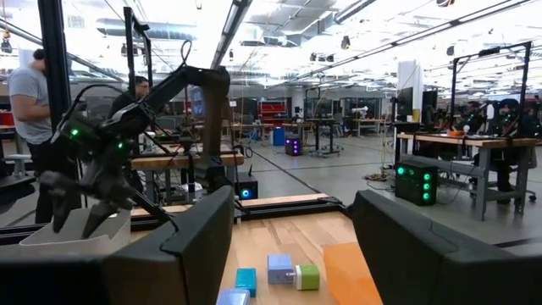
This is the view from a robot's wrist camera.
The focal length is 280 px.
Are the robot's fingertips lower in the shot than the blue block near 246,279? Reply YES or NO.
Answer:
NO
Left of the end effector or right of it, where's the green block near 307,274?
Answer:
Right
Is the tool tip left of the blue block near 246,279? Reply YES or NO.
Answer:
NO
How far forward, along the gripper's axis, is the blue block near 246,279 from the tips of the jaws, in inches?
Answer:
10.5 in
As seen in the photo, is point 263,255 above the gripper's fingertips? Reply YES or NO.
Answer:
NO
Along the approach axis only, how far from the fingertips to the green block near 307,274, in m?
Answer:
0.263 m
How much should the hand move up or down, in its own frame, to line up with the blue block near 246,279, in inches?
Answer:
Down 12.5 in
